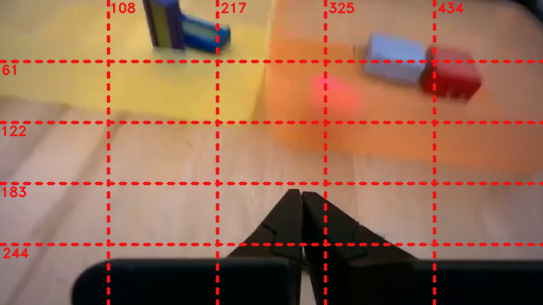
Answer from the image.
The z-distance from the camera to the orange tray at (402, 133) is 22.0 centimetres.
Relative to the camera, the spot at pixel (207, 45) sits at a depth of 29.0 centimetres.
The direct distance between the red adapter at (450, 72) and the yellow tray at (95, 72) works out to 30.6 centimetres.
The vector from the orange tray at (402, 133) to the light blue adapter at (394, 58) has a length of 10.3 centimetres.
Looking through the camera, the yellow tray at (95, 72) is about 20.0 centimetres away.
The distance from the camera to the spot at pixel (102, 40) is 29.2 centimetres.
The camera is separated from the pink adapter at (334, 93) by 20.0 centimetres.
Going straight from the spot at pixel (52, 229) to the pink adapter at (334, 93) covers 19.9 centimetres.
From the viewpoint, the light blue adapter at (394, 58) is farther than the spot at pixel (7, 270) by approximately 12.9 centimetres.
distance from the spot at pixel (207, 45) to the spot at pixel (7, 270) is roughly 23.4 centimetres
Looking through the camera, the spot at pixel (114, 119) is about 22.8 centimetres away.
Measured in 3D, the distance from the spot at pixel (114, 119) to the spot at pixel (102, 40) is 12.1 centimetres.
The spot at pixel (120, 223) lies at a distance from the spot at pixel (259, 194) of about 9.0 centimetres.
